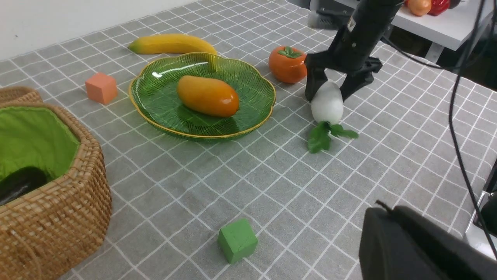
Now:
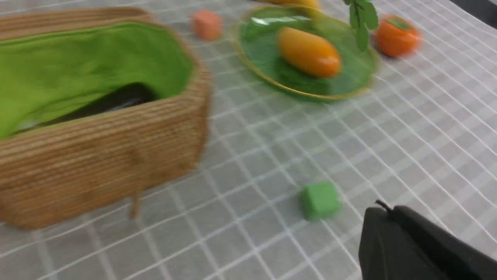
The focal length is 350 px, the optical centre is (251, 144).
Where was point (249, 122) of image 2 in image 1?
[159, 178]
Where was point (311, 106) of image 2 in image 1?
[219, 146]
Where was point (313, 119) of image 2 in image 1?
[223, 159]
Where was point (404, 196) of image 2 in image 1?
[318, 213]
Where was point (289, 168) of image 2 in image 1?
[203, 215]
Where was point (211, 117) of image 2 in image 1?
[116, 183]
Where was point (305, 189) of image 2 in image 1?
[221, 233]
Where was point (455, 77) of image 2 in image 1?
hidden
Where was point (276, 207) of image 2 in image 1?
[195, 260]
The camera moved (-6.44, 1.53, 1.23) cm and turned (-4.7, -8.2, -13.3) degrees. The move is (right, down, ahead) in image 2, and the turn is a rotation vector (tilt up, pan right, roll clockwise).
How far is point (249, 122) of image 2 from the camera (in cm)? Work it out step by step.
Match in image 1: (159, 178)
Lens distortion: small
With the camera's turn undone = (159, 178) rotated by (4.7, 8.2, 13.3) degrees = (209, 133)
Shift in x = 209 - 249 = -40 px
Pixels from centre = 209 - 251 = -42 px
Depth = (focal length * move right - pixels from centre * move ahead) / shift = (350 * (-6.44) - (-42) * 1.23) / (-40) = (-2254 - (-51.66)) / (-40) = -2202.34 / (-40) = 55.1 cm
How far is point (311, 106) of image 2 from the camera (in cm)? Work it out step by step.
Match in image 1: (219, 146)
Lens distortion: small
With the camera's turn undone = (219, 146) rotated by (4.7, 8.2, 13.3) degrees = (272, 116)
Shift in x = 272 - 311 = -39 px
Pixels from centre = 272 - 251 = 21 px
Depth = (focal length * move right - pixels from centre * move ahead) / shift = (350 * (-6.44) - 21 * 1.23) / (-39) = (-2254 - 25.83) / (-39) = -2279.83 / (-39) = 58.5 cm
